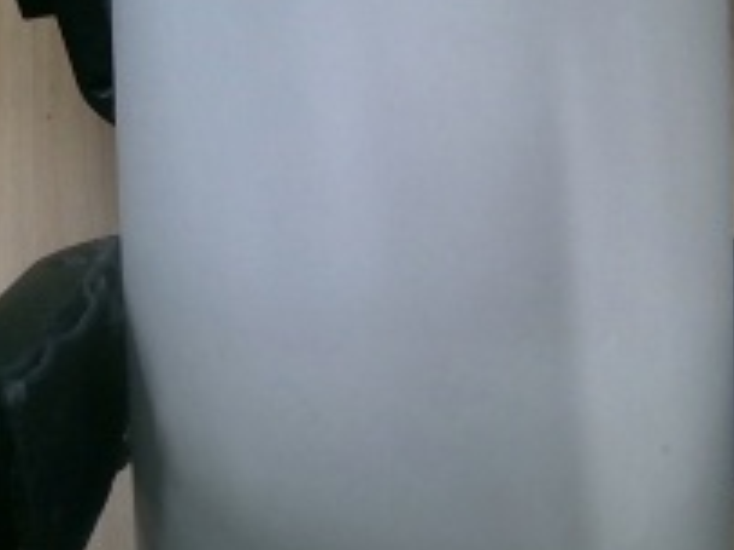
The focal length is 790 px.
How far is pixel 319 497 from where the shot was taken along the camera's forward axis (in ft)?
0.222

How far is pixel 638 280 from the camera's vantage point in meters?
0.069

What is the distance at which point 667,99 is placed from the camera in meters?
0.068

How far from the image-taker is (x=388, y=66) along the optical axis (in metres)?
0.063

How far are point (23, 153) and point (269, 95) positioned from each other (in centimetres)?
17.2

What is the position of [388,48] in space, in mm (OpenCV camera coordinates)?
(2, -18, 63)

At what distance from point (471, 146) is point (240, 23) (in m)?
0.022

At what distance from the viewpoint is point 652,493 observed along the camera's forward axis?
0.071 meters

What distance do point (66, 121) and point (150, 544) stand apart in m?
0.164

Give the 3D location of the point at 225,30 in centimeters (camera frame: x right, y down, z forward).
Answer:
(-1.2, -2.1, 6.5)

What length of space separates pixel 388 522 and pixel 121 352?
1.32 inches

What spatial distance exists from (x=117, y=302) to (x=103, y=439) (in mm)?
14

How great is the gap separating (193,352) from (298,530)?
18mm

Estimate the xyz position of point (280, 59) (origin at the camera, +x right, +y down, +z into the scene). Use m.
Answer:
(-0.007, -0.018, 0.064)

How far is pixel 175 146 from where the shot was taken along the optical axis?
6.9cm

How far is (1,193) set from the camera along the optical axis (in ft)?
0.687

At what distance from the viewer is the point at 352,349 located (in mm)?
66

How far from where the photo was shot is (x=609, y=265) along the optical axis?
0.067 m
